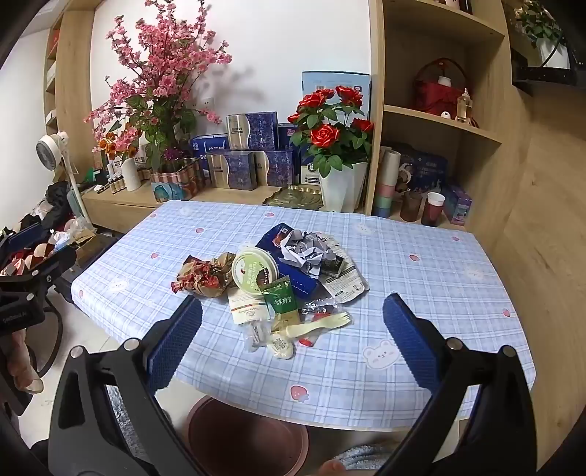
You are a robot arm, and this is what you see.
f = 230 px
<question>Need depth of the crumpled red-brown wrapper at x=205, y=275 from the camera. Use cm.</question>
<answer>39.7</answer>
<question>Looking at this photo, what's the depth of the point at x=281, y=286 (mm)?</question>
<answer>375</answer>
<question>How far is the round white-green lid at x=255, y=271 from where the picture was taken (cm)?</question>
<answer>37.7</answer>
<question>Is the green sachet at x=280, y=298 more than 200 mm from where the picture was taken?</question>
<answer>yes</answer>
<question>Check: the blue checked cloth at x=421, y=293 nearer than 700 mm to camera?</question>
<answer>yes</answer>
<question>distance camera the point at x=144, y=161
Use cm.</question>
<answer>113.3</answer>
